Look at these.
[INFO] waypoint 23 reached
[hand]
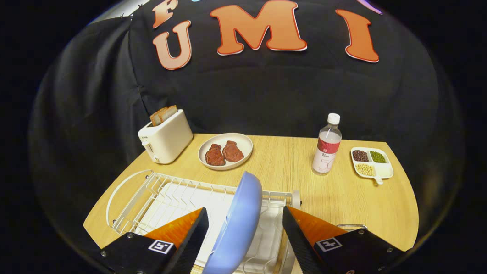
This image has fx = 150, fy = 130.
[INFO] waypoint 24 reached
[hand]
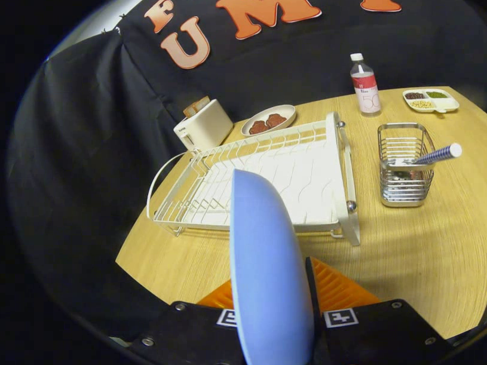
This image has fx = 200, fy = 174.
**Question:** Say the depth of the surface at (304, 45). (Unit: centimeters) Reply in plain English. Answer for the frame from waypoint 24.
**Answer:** The surface at (304, 45) has a depth from the camera of 49.1 cm.

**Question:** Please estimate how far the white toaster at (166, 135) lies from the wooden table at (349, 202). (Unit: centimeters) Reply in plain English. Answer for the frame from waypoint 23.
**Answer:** The straight-line distance between the white toaster at (166, 135) and the wooden table at (349, 202) is 58.4 cm.

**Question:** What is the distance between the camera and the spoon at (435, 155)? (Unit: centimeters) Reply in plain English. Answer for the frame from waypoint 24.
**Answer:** Along the camera's viewing axis, the spoon at (435, 155) is 10.5 cm out.

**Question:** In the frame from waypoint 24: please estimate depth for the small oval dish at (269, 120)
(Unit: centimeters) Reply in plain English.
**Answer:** Looking through the camera, the small oval dish at (269, 120) is about 60.4 cm away.

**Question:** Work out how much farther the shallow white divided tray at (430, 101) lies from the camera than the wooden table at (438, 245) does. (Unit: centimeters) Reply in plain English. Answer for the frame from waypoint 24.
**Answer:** Measured from the camera, the shallow white divided tray at (430, 101) sits behind the wooden table at (438, 245) by 14.2 cm.

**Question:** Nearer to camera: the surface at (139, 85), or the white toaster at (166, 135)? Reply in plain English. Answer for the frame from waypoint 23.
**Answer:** Out of the surface at (139, 85) and the white toaster at (166, 135), closest to the camera is the white toaster at (166, 135).

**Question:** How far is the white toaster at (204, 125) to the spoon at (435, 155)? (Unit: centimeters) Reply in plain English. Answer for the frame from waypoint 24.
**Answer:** The direct distance between the white toaster at (204, 125) and the spoon at (435, 155) works out to 61.4 cm.

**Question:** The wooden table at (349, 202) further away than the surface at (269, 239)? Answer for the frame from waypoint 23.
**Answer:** yes

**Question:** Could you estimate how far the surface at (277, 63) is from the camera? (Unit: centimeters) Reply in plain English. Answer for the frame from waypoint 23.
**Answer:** In camera coordinates, the surface at (277, 63) has a depth of 47.1 cm.

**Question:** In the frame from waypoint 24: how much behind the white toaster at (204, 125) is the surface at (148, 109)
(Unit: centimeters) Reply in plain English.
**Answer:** Along the optical axis, the surface at (148, 109) lies beyond the white toaster at (204, 125) by 32.6 cm.

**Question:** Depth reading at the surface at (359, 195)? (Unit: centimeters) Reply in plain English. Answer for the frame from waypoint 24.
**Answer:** In camera coordinates, the surface at (359, 195) has a depth of 25.5 cm.

